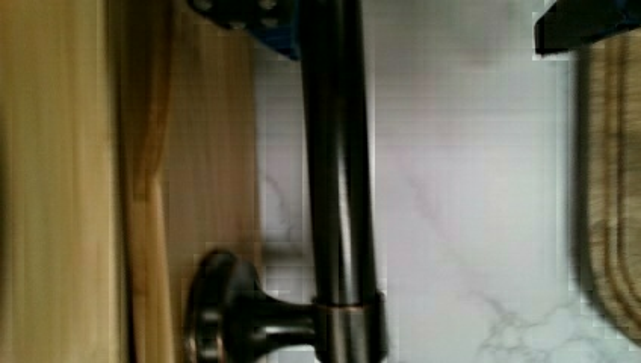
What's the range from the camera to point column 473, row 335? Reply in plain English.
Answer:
In camera coordinates, point column 473, row 335 has a depth of 236 mm.
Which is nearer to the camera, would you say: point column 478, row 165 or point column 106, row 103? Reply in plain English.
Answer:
Of point column 478, row 165 and point column 106, row 103, nearest the camera position is point column 106, row 103.
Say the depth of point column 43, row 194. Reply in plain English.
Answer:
Point column 43, row 194 sits 121 mm from the camera.
